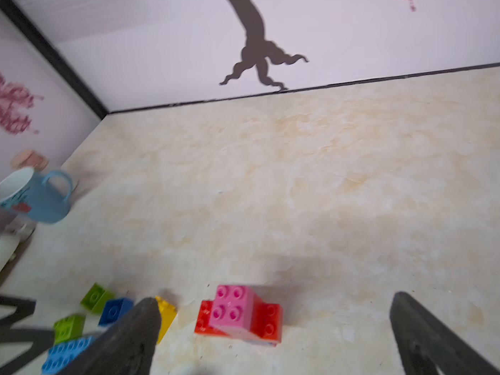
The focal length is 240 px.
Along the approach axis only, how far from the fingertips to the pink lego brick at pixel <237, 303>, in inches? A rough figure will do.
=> about 3 inches
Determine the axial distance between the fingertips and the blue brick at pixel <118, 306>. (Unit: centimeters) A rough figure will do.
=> about 17 centimeters
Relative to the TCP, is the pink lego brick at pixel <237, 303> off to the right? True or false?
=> false
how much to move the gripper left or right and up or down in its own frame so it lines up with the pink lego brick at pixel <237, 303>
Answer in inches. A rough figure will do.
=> 1 inch to the left, 4 inches down
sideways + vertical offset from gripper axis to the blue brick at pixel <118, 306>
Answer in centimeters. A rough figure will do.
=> 23 centimeters to the left; 23 centimeters down
